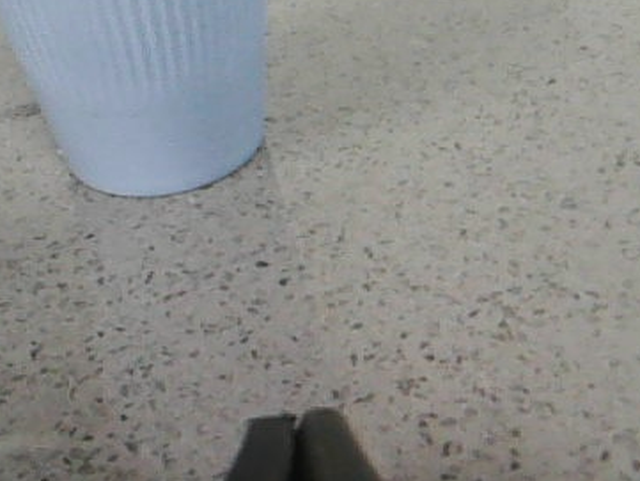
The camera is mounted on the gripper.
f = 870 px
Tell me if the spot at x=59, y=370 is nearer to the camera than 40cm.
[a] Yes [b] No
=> a
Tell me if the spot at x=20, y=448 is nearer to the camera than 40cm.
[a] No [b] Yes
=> b
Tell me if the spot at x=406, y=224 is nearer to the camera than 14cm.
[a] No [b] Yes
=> a
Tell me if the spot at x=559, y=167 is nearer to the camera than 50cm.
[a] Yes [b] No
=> a
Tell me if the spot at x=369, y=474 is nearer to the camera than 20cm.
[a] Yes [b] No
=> a
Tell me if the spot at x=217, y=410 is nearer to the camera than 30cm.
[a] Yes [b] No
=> a
